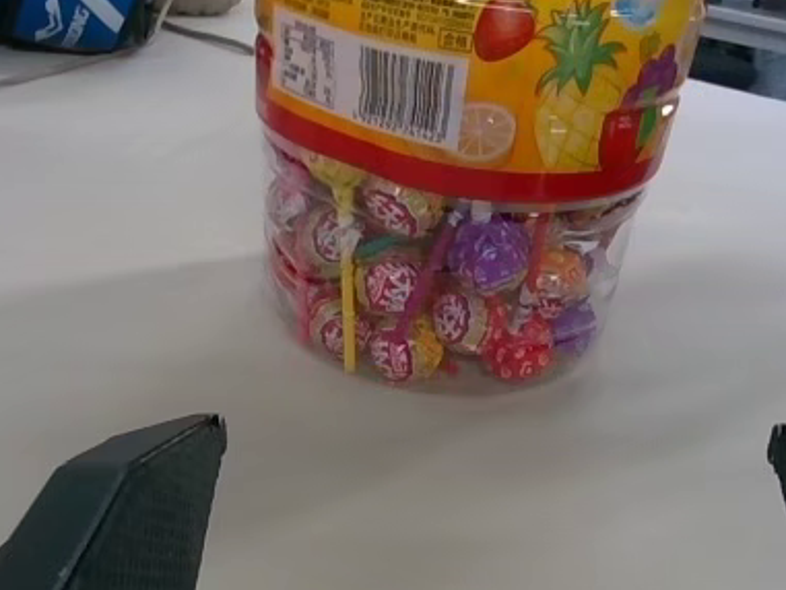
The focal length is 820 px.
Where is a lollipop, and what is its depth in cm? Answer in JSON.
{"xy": [403, 209], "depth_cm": 24.8}
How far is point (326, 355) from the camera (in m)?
0.287
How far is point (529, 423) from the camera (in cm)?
27.3
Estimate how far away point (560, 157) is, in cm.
23.4
